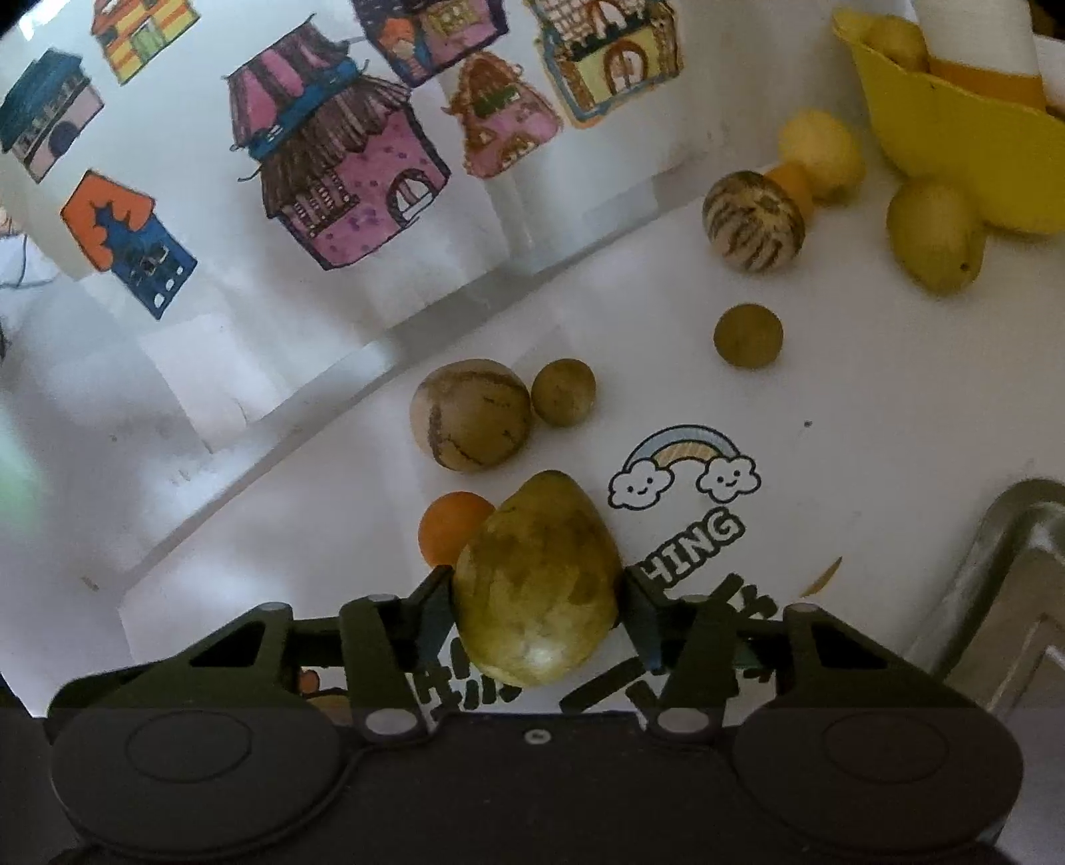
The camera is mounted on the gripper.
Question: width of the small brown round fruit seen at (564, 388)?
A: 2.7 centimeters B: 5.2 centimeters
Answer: A

